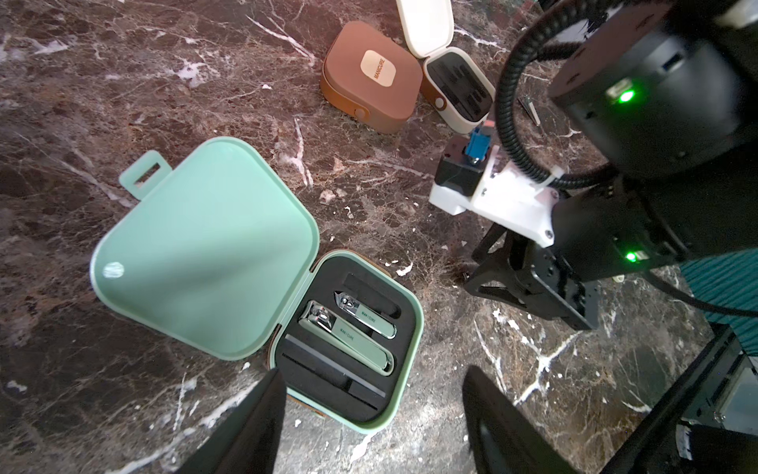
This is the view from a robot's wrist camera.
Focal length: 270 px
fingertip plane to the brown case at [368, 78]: 26.4 centimeters.
